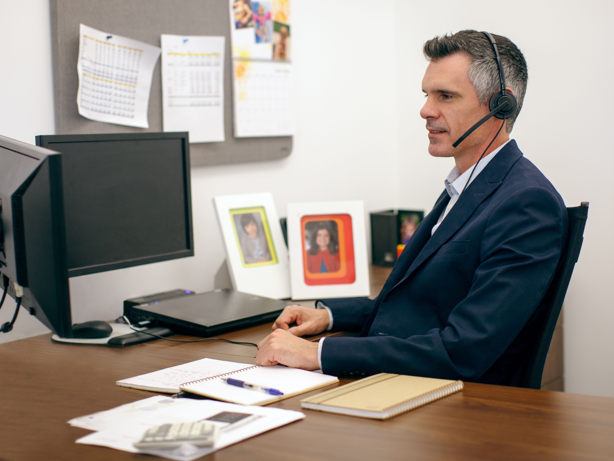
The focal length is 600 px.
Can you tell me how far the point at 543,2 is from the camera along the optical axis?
2140mm

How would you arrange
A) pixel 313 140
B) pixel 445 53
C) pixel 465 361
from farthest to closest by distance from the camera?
pixel 313 140
pixel 445 53
pixel 465 361

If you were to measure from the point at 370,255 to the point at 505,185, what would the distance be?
125cm

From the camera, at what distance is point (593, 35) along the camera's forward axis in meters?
2.03

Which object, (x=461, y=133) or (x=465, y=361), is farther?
(x=461, y=133)

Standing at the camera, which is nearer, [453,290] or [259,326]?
[453,290]

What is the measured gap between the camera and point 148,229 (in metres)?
1.59

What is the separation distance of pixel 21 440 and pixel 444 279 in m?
0.81

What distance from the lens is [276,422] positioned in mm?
861

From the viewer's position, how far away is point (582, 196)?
211 centimetres

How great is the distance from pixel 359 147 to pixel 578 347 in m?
1.14

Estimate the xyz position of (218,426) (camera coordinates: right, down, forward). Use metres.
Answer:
(-0.12, 0.28, 0.84)

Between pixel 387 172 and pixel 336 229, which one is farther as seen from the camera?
pixel 387 172

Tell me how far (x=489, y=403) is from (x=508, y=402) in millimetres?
31

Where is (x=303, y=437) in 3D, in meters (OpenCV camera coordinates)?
(0.00, 0.28, 0.82)

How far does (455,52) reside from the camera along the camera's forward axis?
1.35 meters

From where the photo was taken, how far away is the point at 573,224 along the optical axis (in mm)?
1134

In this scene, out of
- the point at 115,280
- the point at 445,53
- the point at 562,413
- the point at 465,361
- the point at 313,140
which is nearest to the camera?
the point at 562,413

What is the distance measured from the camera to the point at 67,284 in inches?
38.1

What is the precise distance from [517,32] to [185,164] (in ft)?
4.49

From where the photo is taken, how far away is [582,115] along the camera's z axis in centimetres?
208

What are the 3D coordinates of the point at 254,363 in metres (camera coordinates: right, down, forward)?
(-0.11, 0.27, 1.21)

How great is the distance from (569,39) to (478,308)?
4.71 ft
